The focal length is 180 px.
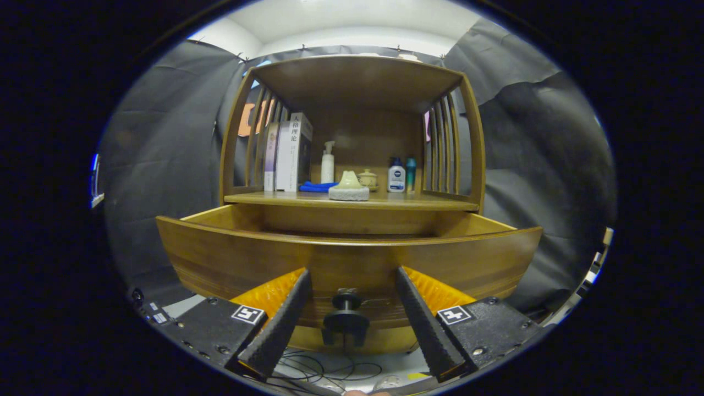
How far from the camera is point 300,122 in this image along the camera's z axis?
1.473 feet

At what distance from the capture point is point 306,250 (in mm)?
140

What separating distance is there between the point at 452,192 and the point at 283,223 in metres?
0.474

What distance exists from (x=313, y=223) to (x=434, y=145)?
464 millimetres

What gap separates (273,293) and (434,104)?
0.671 metres

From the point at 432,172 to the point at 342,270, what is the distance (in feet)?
1.675

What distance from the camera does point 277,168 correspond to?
0.474 metres

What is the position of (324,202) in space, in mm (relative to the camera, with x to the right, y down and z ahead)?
(-55, 2, 295)

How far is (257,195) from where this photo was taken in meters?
0.344

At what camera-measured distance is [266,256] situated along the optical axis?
5.47 inches

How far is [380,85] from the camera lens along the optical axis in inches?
16.16

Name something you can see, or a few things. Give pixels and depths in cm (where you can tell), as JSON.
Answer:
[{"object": "white pump bottle", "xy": [327, 164], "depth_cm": 59.3}, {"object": "small lidded pot", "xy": [367, 178], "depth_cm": 56.8}, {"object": "blue cloth", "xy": [314, 187], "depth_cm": 50.0}, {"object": "countertop", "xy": [429, 205], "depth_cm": 29.8}, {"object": "dark round knob", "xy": [345, 306]}, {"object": "teal bottle", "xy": [410, 166], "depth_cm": 62.1}]

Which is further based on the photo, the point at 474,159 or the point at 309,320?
the point at 474,159

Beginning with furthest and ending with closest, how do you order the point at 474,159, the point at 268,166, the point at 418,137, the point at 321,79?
the point at 418,137 > the point at 268,166 > the point at 321,79 > the point at 474,159

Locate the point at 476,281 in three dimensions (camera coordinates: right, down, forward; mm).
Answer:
(141, 110, 151)

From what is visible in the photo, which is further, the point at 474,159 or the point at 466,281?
the point at 474,159

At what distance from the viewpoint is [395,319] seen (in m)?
0.150

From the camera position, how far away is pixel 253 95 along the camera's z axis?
2.881 ft
